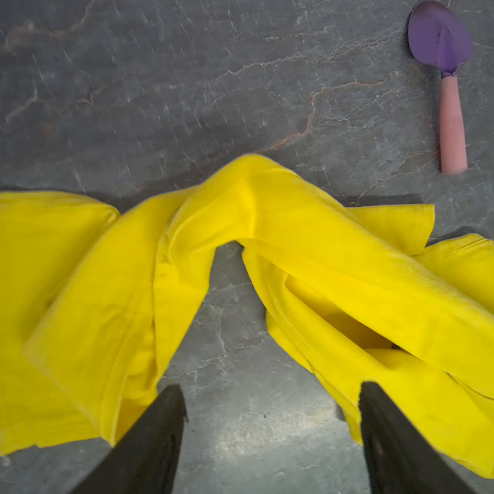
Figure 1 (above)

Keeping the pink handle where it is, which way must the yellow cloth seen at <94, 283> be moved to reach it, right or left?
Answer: right
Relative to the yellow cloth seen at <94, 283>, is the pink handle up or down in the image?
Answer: up
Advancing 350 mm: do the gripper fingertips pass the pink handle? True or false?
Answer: true
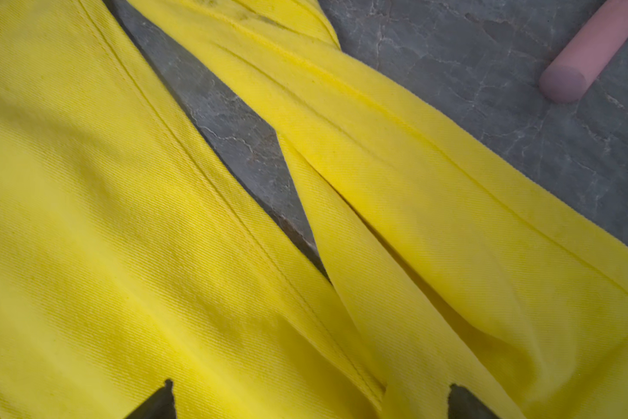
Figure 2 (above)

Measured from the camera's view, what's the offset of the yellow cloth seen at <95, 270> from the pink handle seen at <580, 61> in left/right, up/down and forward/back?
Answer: left by 287 mm; down by 116 mm; back by 5 mm
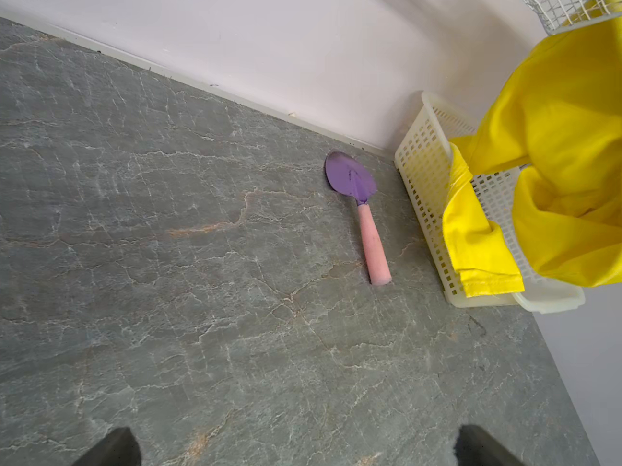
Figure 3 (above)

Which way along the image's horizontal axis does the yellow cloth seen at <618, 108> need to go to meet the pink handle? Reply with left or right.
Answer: left
